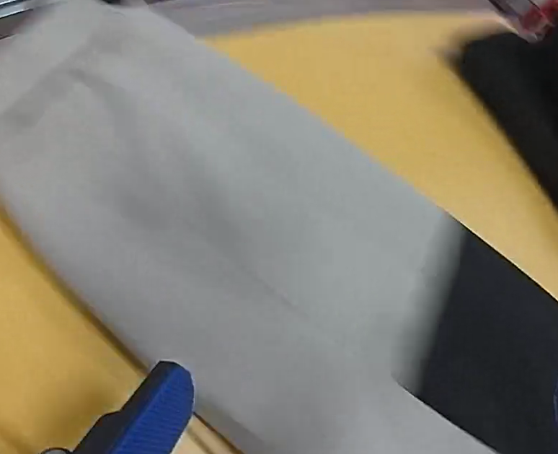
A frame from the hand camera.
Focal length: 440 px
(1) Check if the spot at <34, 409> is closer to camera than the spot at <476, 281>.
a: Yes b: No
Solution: a: Yes
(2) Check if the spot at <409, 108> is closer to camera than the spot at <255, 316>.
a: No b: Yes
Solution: a: No
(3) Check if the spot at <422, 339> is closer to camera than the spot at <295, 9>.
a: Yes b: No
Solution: a: Yes
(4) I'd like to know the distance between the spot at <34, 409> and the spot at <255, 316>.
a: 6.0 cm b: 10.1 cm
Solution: b: 10.1 cm
